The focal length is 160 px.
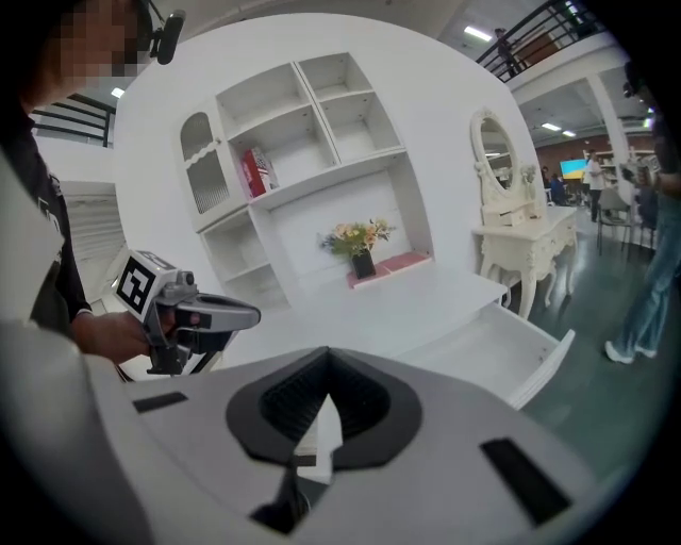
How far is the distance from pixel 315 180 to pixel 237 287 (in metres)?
0.64

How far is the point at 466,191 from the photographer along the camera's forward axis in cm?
82.8

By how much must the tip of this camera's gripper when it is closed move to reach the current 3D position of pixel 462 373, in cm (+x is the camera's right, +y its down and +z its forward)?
(32.9, 20.4, 20.0)

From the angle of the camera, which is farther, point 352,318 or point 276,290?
point 276,290

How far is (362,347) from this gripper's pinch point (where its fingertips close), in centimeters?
33.0

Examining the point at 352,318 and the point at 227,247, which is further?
the point at 227,247

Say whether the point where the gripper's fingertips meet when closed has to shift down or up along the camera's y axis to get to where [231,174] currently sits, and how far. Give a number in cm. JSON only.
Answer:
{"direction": "up", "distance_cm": 45.3}

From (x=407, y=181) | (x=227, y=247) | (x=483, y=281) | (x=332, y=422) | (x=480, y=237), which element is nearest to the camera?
(x=332, y=422)

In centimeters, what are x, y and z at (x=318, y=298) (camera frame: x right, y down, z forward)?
(-8.1, 12.8, 76.7)

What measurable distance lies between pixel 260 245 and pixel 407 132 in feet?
3.59

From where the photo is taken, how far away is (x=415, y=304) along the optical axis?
0.47 metres

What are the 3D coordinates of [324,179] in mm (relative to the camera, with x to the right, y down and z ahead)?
(-50, -408, 652)

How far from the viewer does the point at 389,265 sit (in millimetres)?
799

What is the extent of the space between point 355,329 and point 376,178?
777 mm

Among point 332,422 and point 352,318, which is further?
point 352,318

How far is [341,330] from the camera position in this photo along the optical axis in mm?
489

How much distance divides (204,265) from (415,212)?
1259 mm

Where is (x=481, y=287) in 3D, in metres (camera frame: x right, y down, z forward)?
(0.450, 0.049, 0.396)

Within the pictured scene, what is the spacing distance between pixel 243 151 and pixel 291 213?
397 mm

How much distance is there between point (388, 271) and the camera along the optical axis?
737 millimetres

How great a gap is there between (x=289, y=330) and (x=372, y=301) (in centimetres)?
33.0

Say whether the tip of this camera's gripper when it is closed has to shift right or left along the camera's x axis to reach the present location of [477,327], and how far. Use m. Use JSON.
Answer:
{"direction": "right", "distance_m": 0.461}

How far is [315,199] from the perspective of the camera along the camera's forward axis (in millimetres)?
820

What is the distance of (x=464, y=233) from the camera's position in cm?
90.5

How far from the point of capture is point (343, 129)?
71.2cm

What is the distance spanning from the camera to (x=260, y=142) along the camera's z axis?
61.5 cm

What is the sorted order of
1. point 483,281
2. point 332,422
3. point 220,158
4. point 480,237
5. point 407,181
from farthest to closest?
point 480,237 > point 407,181 > point 220,158 > point 483,281 > point 332,422
